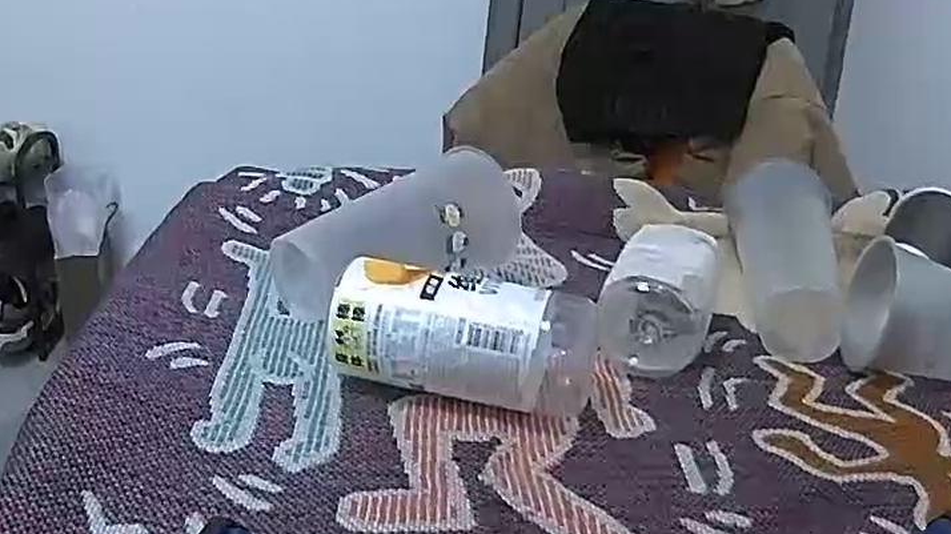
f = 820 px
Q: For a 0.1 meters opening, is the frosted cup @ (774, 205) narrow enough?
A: yep
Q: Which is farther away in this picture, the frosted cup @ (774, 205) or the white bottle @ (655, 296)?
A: the frosted cup
